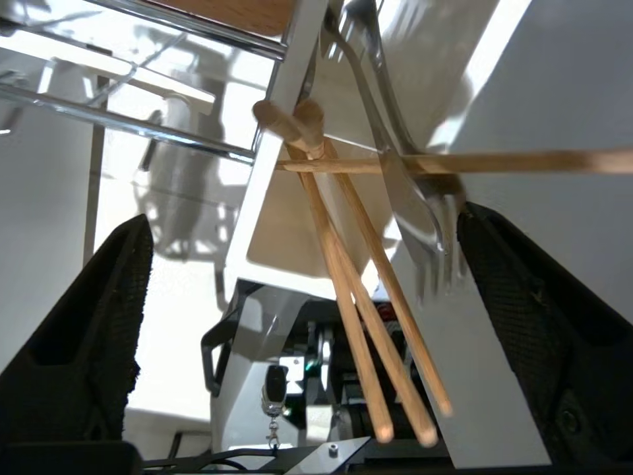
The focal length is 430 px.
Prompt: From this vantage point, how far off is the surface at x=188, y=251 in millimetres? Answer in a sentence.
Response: The distance from the camera to the surface at x=188, y=251 is 1032 mm.

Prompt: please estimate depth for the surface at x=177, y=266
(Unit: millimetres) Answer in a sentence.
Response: Along the camera's viewing axis, the surface at x=177, y=266 is 1048 mm out.

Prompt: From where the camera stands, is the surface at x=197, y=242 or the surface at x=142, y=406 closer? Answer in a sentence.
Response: Checking the surface at x=197, y=242 against the surface at x=142, y=406, the one with less depth is the surface at x=197, y=242.

